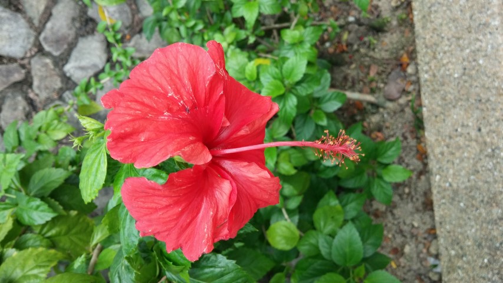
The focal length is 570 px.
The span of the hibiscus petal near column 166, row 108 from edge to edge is 5.9 cm.
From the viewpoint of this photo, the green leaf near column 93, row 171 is 33.9 cm away.
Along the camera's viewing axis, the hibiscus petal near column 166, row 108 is 30.1 cm out.
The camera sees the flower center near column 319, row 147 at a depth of 33.9 cm.
